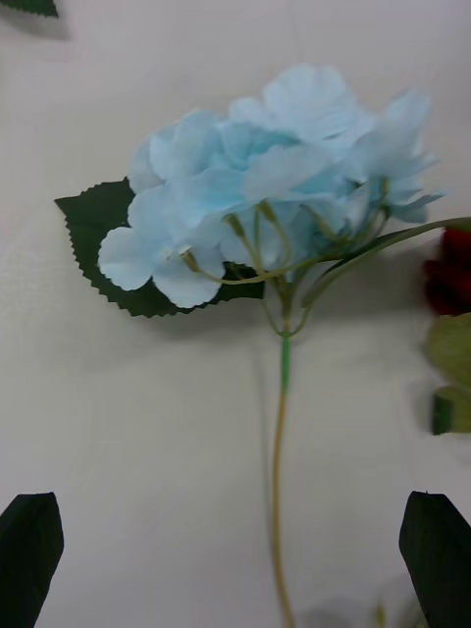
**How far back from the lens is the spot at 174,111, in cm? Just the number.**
21.7

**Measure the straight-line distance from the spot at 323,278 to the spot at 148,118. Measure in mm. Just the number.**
133

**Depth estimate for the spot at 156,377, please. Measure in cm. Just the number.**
21.1

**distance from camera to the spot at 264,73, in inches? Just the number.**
8.9

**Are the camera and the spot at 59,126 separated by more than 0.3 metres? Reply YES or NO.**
NO

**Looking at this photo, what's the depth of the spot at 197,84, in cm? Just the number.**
22.0

